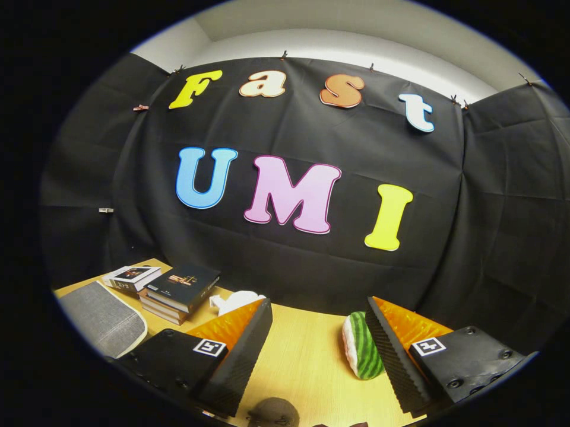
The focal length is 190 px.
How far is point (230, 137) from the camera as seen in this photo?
2.616ft

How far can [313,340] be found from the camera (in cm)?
46.0

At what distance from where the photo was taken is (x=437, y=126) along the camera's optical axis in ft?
2.06

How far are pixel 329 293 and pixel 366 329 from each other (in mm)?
413

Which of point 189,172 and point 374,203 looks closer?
point 374,203

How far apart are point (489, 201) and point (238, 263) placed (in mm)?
1134

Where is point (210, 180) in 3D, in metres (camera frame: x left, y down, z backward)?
(0.338, -0.168, -0.821)

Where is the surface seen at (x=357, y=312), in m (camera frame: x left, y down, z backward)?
(-0.183, 0.308, -0.432)

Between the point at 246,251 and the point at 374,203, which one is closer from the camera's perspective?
the point at 374,203

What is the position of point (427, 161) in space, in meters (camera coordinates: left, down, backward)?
(-0.616, -0.280, -0.666)

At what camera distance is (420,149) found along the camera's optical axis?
0.67 m

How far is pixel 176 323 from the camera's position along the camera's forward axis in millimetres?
423

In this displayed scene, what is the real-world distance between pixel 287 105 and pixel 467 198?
961 millimetres

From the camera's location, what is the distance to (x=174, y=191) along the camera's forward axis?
853mm

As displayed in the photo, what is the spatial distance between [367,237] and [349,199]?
7.66 inches

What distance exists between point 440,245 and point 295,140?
85.5 cm

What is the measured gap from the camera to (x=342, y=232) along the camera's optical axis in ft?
2.45

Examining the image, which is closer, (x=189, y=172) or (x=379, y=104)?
(x=379, y=104)

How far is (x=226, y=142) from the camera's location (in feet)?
2.63

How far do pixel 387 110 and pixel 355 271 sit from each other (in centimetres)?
84.1

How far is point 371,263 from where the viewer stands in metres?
0.73
